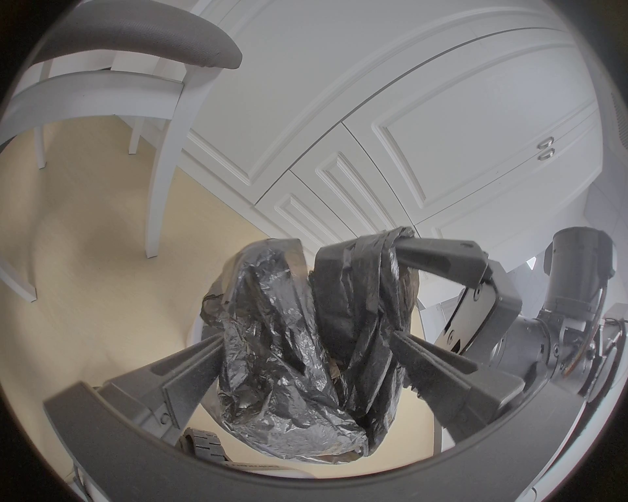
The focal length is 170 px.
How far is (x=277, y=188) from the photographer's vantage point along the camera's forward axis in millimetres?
487

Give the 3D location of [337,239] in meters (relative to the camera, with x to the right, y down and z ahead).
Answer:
(0.086, -0.047, 0.608)

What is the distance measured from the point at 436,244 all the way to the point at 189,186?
64.5 centimetres

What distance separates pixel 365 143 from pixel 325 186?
6.34 inches

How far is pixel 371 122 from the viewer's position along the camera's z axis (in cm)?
32.4

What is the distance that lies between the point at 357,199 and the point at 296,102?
0.307m

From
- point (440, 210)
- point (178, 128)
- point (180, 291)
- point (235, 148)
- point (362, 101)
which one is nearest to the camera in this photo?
point (178, 128)

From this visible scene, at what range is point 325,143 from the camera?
378 mm

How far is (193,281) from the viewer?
1.221ft

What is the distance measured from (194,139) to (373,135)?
1.635ft

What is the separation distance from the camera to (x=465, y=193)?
401 mm

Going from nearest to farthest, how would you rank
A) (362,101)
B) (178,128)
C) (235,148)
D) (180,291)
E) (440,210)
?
(178,128)
(362,101)
(180,291)
(235,148)
(440,210)

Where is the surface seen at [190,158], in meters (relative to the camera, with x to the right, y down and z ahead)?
(-0.390, -0.296, 0.424)

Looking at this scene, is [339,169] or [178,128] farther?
[339,169]

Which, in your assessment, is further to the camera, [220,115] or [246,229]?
[246,229]

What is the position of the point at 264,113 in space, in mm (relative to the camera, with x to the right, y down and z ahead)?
(-119, -336, 331)

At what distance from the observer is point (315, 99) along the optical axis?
0.302 meters

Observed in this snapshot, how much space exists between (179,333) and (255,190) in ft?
1.454

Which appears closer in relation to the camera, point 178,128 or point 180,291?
point 178,128

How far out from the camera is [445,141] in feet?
1.035

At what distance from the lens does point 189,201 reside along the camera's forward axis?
44.6 cm

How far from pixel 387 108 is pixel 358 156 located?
0.457ft

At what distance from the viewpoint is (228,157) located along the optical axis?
0.419 metres
